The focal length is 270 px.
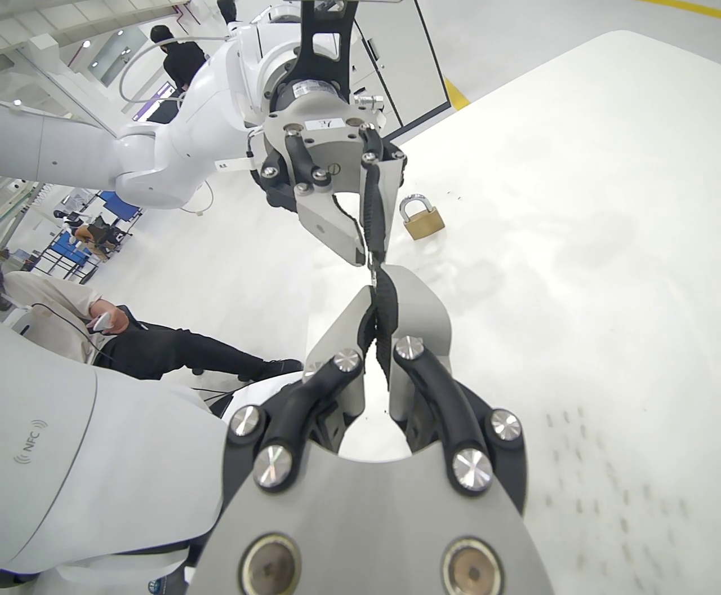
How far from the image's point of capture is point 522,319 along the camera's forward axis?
9.22 inches

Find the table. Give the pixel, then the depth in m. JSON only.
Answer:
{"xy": [563, 196], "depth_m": 0.283}

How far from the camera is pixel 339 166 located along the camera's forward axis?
0.172 m

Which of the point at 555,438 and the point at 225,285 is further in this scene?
the point at 225,285

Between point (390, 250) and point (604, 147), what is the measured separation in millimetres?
270

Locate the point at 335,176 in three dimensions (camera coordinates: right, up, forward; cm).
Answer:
(-2.2, 7.1, 17.8)

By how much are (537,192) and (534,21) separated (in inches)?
115.28

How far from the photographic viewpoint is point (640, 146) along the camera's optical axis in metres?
0.267

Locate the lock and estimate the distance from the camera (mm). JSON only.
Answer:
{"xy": [422, 218], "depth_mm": 334}

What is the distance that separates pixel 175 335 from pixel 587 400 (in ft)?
4.545

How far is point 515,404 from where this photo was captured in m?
0.201

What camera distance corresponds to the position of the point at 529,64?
5.721 feet

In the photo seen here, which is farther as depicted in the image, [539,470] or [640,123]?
[640,123]

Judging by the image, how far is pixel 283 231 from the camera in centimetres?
213.7

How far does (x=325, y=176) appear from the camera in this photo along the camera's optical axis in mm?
145

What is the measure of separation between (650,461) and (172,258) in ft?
12.937

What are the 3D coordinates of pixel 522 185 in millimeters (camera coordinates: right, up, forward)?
(183, 116, 320)

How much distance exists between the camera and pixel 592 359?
19.2cm

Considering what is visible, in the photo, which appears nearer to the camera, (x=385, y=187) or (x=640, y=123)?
(x=385, y=187)
